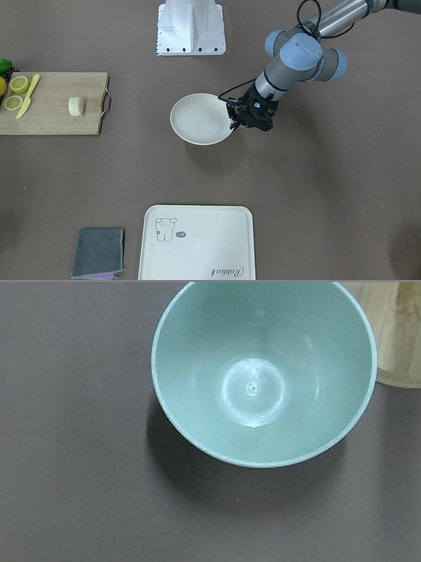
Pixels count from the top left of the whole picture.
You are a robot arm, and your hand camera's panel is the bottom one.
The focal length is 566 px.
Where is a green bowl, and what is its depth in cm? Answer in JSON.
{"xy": [263, 359], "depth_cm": 39.0}
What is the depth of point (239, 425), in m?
0.384
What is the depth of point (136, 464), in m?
0.395
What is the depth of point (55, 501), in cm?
39.6
